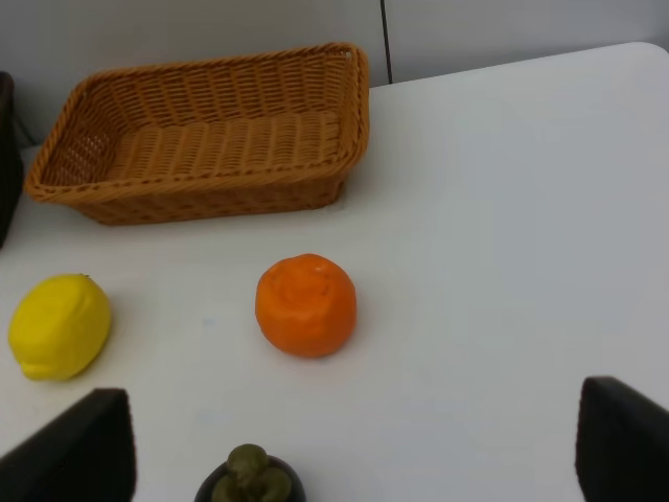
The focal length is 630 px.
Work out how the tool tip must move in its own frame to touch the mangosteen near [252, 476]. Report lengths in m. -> Left by 0.046 metres / down by 0.163 metres / forward by 0.167 metres.
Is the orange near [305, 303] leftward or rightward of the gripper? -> Left.
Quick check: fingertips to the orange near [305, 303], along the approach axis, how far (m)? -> 0.274 metres.
